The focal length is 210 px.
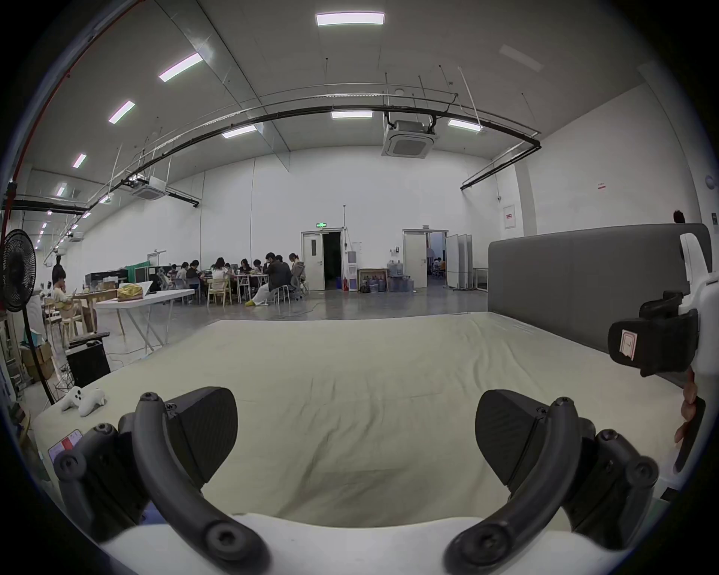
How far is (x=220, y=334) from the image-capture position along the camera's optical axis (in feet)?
3.373

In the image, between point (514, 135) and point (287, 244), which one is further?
point (287, 244)

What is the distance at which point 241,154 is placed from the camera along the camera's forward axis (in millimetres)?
6127

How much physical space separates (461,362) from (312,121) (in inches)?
280.61

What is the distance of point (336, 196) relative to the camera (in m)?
7.000

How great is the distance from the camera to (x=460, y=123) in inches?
188.14

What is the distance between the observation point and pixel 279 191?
6866 millimetres

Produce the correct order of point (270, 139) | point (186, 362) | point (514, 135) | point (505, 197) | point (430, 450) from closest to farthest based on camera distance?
point (430, 450)
point (186, 362)
point (514, 135)
point (270, 139)
point (505, 197)

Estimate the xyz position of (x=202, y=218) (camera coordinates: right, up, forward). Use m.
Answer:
(-6.318, 2.805, 6.754)

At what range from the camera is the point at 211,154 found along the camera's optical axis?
214.80 inches

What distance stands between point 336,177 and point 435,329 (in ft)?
23.843

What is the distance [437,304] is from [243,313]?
4183 mm

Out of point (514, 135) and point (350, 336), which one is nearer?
point (350, 336)

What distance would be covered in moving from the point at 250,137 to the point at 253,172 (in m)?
1.637

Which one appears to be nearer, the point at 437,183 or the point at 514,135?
the point at 514,135

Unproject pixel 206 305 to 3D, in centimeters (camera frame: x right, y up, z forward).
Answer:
(-412.1, -46.1, 475.9)

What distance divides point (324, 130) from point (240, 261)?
17.892 feet

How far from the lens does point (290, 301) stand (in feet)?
17.250

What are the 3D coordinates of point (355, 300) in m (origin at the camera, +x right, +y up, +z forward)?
(-0.097, -0.300, 5.519)

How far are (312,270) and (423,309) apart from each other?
445.7 centimetres

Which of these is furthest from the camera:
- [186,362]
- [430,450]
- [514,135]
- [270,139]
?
[270,139]

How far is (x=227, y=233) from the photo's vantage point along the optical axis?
691.6 cm

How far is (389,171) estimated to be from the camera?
22.757 ft
